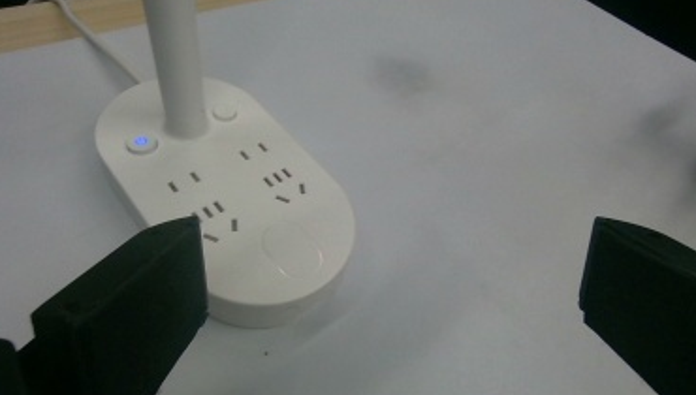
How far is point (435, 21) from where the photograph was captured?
1.470ft

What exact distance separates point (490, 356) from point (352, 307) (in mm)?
81

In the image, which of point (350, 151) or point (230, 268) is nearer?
point (230, 268)

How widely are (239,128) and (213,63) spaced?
11.4cm

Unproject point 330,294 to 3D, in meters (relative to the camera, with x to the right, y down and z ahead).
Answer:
(-0.009, 0.052, 0.218)

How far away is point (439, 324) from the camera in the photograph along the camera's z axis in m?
0.229

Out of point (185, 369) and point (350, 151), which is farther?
point (350, 151)

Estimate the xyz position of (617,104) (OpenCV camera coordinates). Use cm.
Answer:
(28.0, -9.7, 41.7)

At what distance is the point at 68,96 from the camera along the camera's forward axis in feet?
0.927

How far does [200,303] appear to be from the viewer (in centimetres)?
8.5

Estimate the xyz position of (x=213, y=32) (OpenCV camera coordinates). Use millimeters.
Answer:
(-117, -144, 358)

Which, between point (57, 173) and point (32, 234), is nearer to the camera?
point (32, 234)

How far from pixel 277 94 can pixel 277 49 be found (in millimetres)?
61

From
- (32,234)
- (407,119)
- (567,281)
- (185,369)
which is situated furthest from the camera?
(407,119)

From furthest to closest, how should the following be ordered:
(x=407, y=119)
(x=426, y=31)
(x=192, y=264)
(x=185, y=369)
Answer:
(x=426, y=31) → (x=407, y=119) → (x=185, y=369) → (x=192, y=264)

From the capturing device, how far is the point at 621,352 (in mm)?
79

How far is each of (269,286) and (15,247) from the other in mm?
138

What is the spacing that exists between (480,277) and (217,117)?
0.191m

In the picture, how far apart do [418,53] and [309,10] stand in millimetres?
118

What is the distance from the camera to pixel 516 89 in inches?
15.59

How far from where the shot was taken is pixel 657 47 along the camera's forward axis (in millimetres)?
521

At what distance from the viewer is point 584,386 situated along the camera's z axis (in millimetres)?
221

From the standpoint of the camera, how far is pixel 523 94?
392mm
